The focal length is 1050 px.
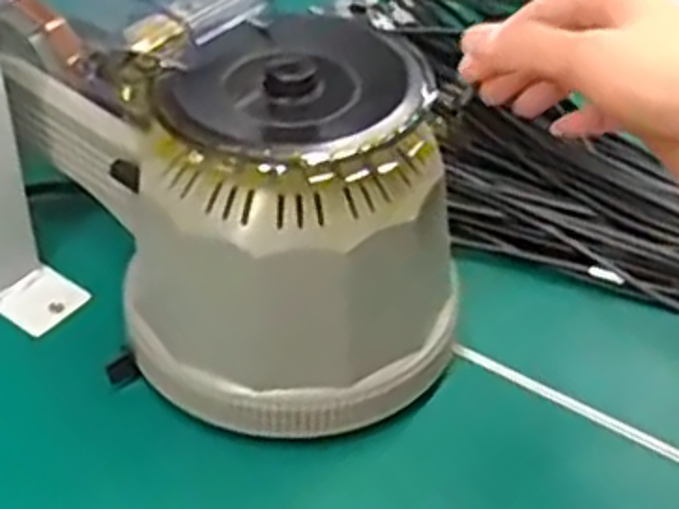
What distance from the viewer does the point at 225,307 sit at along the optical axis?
45.7 centimetres

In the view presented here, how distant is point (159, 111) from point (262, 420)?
5.68 inches

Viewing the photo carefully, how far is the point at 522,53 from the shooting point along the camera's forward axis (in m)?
0.401

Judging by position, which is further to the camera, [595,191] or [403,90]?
[595,191]

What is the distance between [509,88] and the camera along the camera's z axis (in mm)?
452

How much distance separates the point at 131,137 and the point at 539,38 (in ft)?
0.634

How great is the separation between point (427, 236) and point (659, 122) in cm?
11.8

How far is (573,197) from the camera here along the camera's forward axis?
58.8cm

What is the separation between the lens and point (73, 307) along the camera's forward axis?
1.765ft

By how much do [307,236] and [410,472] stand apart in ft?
0.430

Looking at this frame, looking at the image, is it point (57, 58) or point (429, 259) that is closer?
point (429, 259)

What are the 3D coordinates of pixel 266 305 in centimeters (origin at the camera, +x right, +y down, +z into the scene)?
(-3.2, 2.2, 45.2)

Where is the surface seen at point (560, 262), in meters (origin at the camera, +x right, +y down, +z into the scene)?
(0.114, 0.004, 0.557)

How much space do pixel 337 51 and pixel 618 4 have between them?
4.77 inches

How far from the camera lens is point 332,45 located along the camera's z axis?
0.463 meters

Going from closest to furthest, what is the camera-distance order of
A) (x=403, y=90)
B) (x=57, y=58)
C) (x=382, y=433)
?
(x=403, y=90) < (x=382, y=433) < (x=57, y=58)

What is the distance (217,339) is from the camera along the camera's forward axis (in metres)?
0.460

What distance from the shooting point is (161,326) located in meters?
0.476

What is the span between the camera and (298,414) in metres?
0.464

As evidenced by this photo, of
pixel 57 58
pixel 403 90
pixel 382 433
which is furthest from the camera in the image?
pixel 57 58

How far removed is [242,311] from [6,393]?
0.439ft

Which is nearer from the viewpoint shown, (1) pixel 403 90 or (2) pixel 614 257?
(1) pixel 403 90

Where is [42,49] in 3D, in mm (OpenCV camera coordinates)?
(-157, -108, 540)
